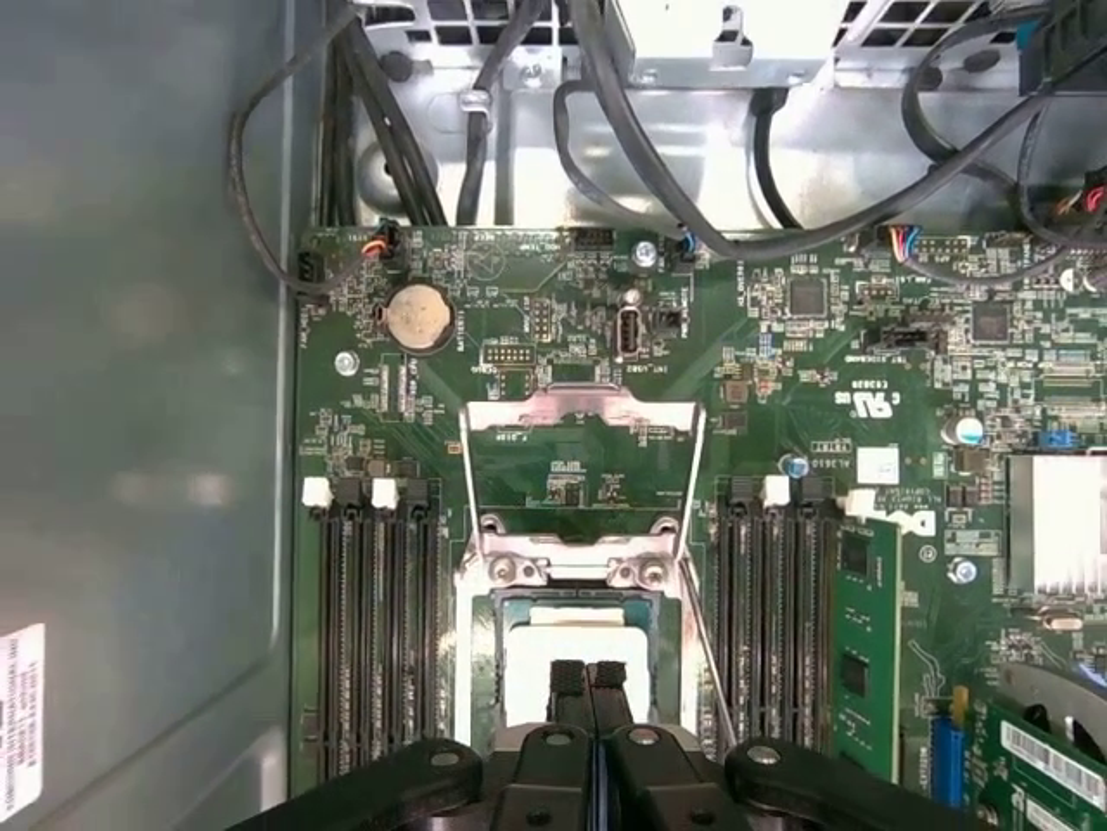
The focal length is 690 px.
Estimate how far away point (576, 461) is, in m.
0.217
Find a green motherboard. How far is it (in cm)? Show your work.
Location: (870, 423)
Edge pixels: (301, 505), (1049, 539)
Apparent size = √((1049 - 301)² + (539 - 505)²) = 749 px
Physical size ≈ 22.3 cm
Depth = focal length × physical size / apparent size = 690 × 22.3 / 749 = 20.5 cm
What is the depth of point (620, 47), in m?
0.144
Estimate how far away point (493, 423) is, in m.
0.213
